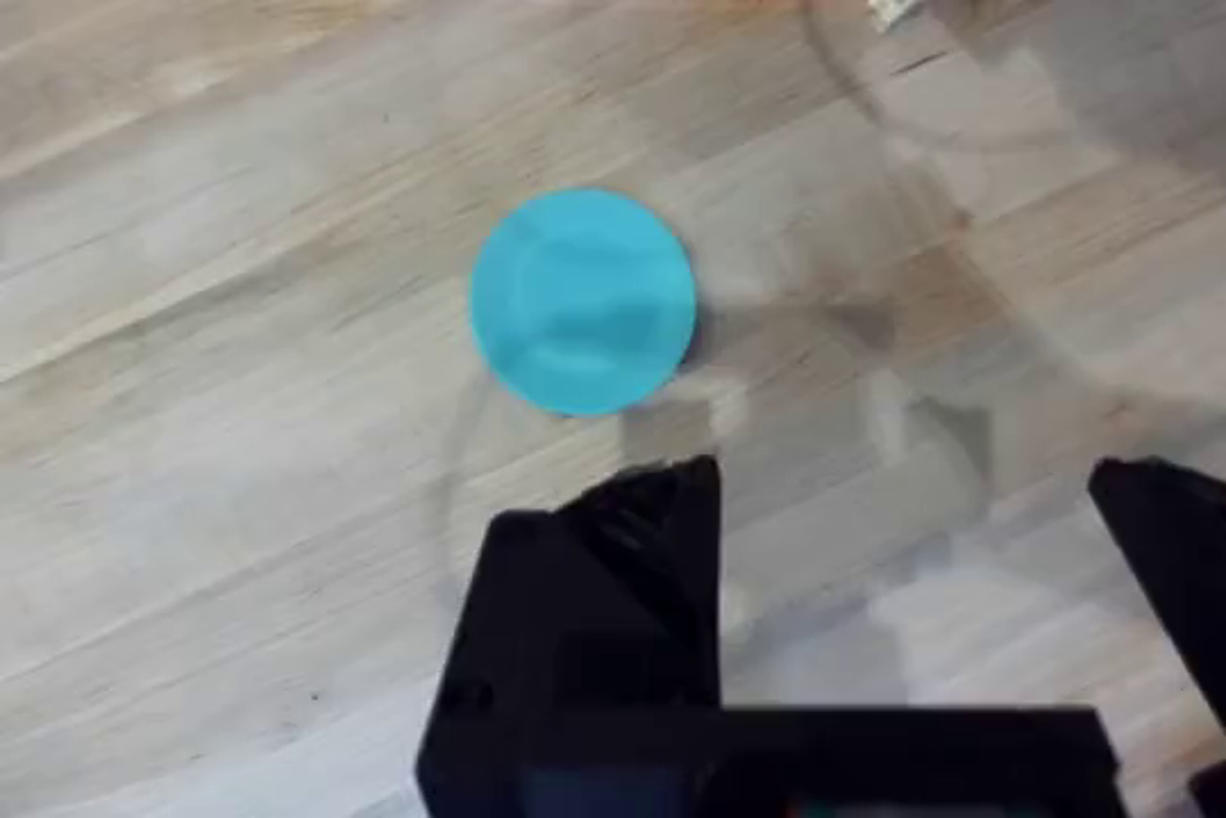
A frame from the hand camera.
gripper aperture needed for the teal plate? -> 11.5 centimetres
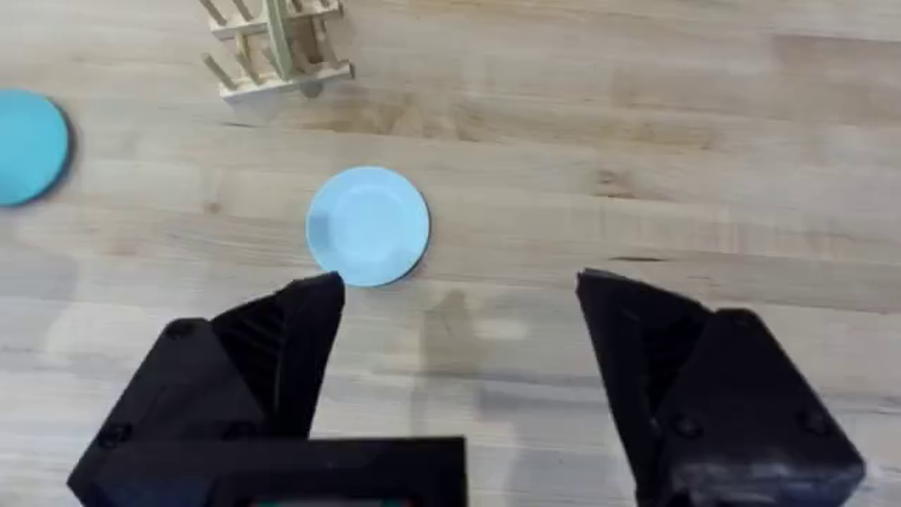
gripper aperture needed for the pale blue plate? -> 11.7 centimetres
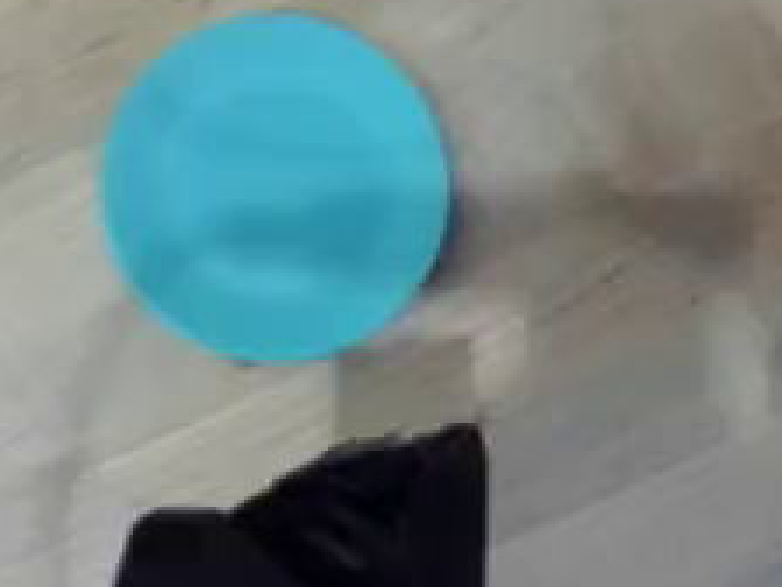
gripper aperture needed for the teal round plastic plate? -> 11.6 centimetres
